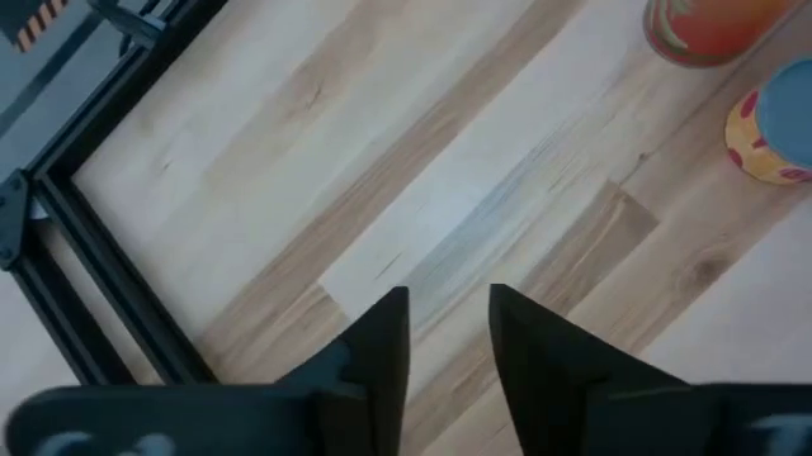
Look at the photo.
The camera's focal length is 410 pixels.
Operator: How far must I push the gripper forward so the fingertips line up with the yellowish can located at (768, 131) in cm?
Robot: 12.3
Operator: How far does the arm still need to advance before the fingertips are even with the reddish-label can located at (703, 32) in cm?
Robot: 14.6
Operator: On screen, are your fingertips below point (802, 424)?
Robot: no
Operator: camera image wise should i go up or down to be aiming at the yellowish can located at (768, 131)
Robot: up
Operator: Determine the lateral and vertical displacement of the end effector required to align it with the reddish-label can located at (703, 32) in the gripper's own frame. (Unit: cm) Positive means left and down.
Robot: [-14.7, -8.2]
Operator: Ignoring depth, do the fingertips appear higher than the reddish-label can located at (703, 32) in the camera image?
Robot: no
